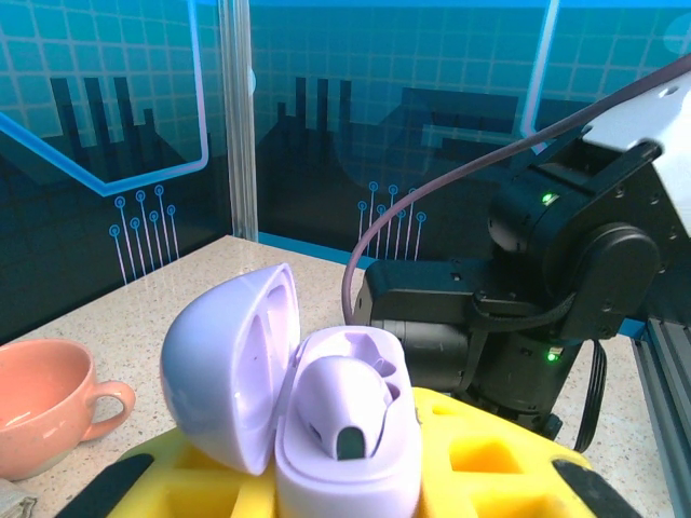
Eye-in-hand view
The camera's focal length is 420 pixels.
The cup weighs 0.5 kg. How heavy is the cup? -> The cup weighs 0.5 kg.
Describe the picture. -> A yellow gripper holds an open, pale earbud case over a speckled surface, with a pink cup on the left and a black robot arm on the right.
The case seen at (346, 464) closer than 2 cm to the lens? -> No
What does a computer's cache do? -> Stores frequently used data for quick access
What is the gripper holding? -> An open earbud case
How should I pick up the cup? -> Gently, by its handle
